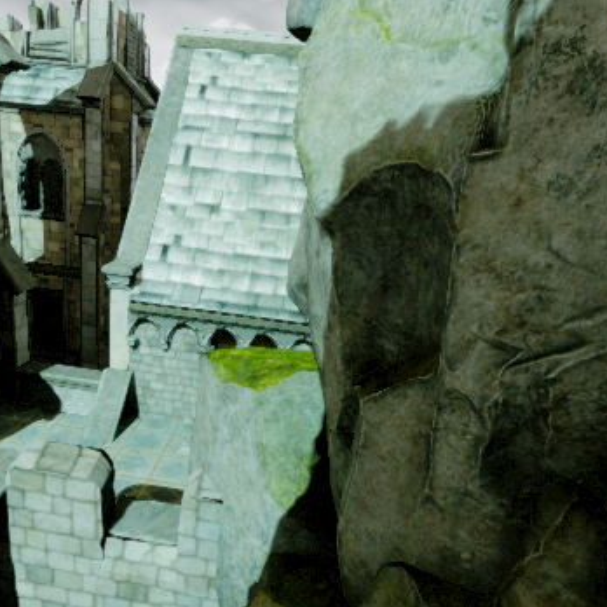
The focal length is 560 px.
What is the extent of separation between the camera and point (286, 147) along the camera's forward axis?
15298 mm

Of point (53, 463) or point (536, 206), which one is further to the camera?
point (53, 463)

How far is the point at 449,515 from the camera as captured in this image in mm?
4241

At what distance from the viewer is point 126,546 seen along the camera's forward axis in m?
7.34

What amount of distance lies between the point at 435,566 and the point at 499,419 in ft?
4.85

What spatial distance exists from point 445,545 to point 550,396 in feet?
5.09

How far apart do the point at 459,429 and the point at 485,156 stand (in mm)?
1821

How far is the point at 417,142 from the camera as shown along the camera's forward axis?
4365 mm

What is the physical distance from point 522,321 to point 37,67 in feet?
75.6

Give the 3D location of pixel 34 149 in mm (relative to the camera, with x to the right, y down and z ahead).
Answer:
(-10494, -5866, 21622)

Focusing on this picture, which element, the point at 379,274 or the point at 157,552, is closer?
the point at 379,274

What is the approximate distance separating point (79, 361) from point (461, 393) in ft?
73.9

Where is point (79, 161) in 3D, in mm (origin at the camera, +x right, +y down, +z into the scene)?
(-8686, -5344, 21604)

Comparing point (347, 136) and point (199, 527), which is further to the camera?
point (199, 527)

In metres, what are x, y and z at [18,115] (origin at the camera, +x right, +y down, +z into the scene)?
(-10.86, -6.98, 21.26)

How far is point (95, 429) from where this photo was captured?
12278mm

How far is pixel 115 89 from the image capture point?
71.3 feet

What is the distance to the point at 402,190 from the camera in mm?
4586

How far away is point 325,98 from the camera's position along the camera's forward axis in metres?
5.17

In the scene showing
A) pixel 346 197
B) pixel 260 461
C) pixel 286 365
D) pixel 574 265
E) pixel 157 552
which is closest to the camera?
pixel 574 265

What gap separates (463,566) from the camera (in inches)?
168

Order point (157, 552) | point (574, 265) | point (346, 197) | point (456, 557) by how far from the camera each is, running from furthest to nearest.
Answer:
point (157, 552) > point (346, 197) > point (456, 557) > point (574, 265)

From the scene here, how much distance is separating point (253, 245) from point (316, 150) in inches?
350
